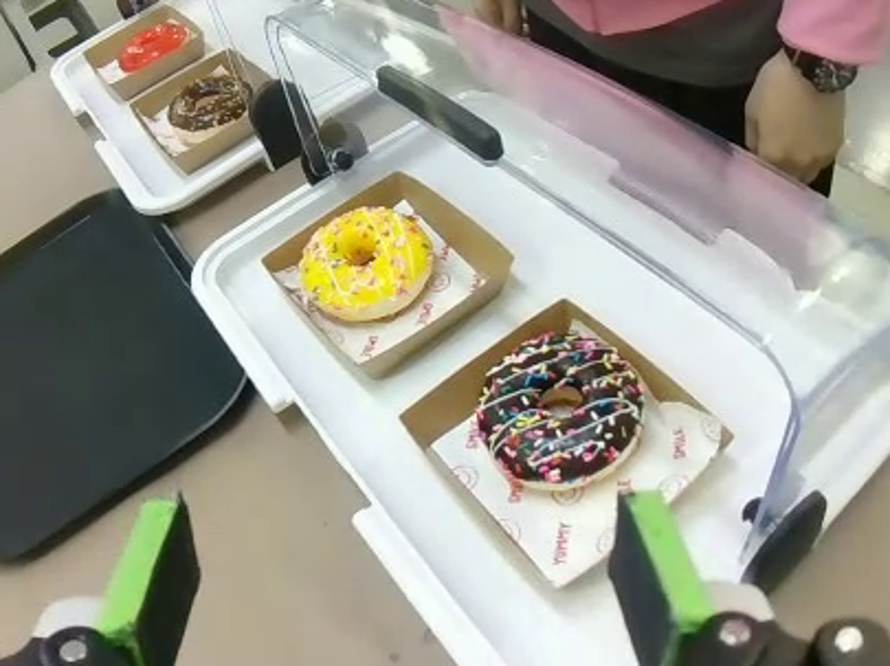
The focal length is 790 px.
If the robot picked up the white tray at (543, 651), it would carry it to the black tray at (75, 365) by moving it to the left in the frame.
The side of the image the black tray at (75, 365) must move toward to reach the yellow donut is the right.
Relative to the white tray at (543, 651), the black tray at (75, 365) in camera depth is farther.
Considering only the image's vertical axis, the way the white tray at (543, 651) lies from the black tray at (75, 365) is down.
